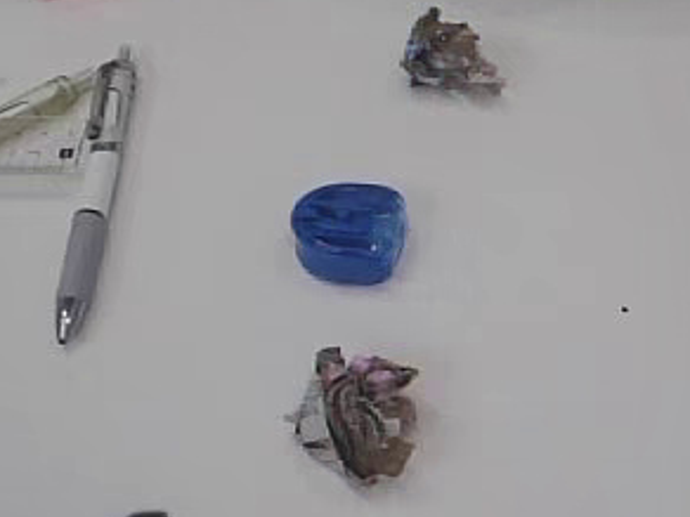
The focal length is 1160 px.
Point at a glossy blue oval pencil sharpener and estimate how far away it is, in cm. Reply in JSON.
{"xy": [348, 225], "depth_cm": 41.9}
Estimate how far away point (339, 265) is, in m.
0.413
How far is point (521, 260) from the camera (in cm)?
43.0
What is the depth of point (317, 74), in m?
0.490
